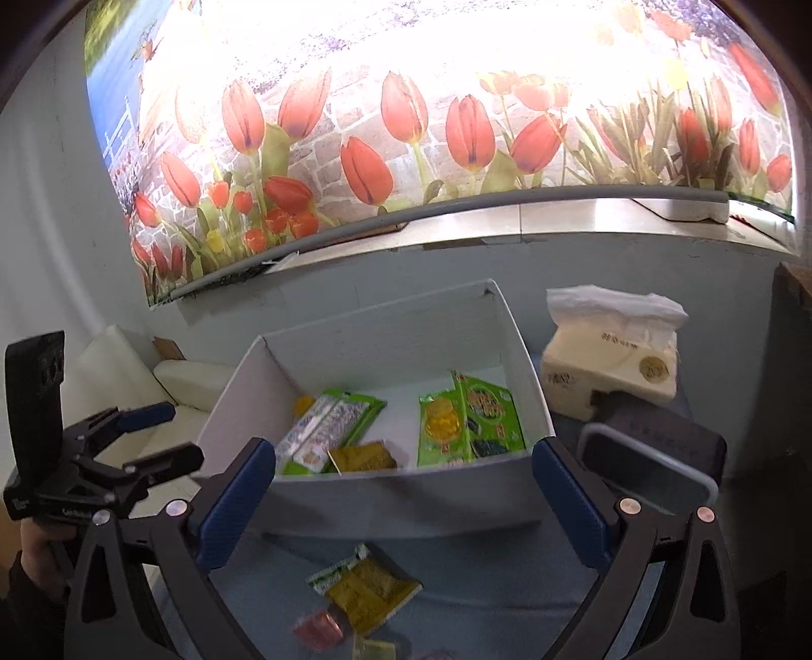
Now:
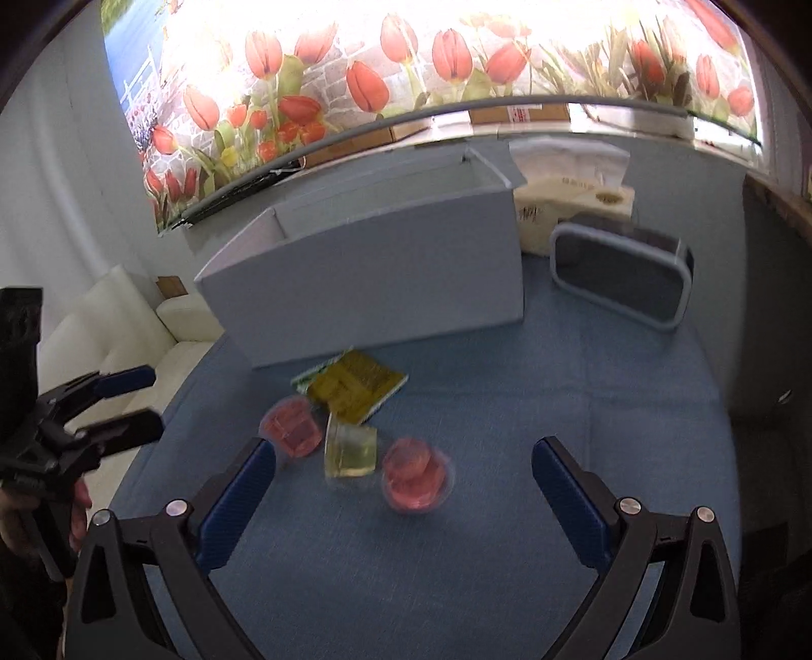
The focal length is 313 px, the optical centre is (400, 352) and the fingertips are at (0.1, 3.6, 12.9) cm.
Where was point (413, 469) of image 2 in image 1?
out of view
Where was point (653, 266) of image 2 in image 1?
[687, 480]
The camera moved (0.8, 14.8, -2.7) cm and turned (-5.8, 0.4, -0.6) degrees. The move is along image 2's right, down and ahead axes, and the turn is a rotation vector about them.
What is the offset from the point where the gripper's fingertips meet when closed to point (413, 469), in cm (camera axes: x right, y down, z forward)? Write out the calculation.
Match in image 1: out of view, so can't triangulate
Depth by eye ~ 16.8 cm
Right of the camera ~ 0.8 cm
Down from the camera ~ 6.6 cm
Offset = (right, down, depth) - fingertips = (0.8, 6.6, 16.8) - (0.1, 3.6, 12.9) = (0.7, 3.0, 3.9) cm
Would closing now pinch that exact spot? no
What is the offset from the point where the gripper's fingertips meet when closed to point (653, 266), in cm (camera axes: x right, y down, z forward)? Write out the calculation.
Match in image 1: (687, 480)
Lens distortion: too large to triangulate
Depth by eye ~ 17.9 cm
Right of the camera ~ 19.9 cm
Down from the camera ~ -6.8 cm
Offset = (right, down, depth) - fingertips = (19.9, -6.8, 17.9) - (0.1, 3.6, 12.9) = (19.8, -10.4, 5.0) cm
Would closing now pinch that exact spot? no
